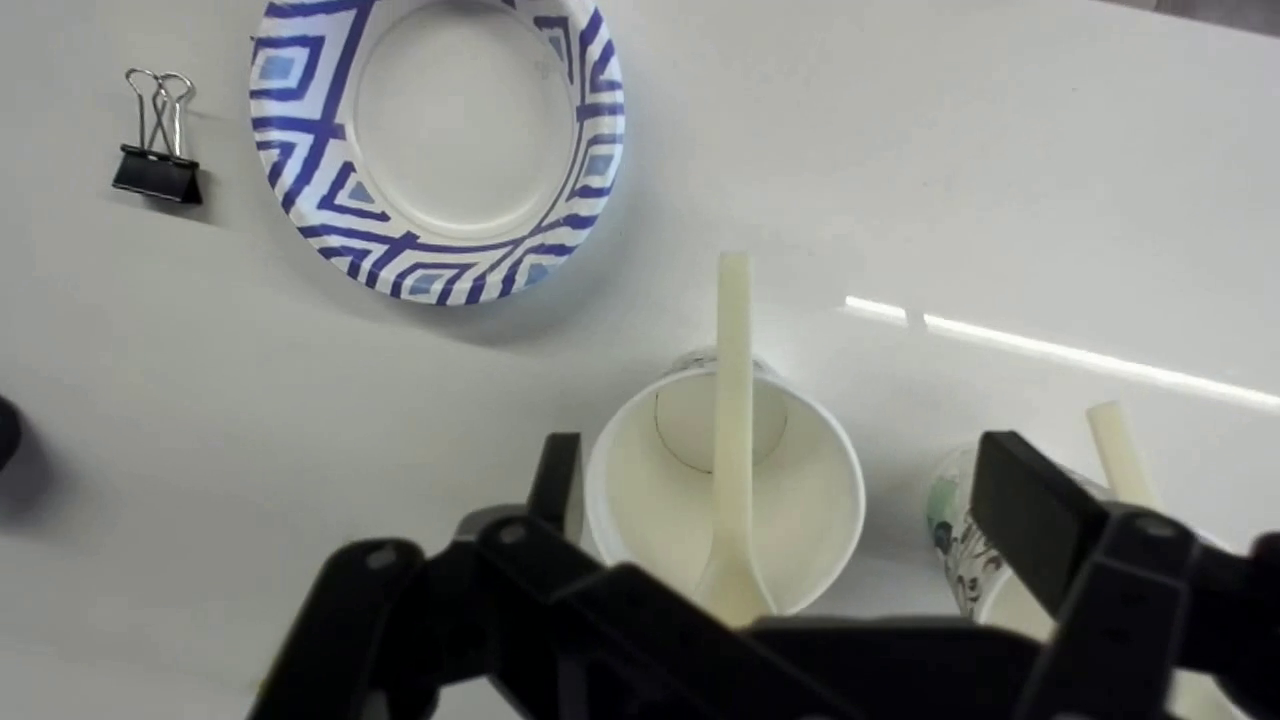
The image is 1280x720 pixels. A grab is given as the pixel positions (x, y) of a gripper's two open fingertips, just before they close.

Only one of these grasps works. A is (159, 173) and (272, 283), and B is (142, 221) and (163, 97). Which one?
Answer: B

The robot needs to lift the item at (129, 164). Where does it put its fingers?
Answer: [[106, 122], [227, 227]]

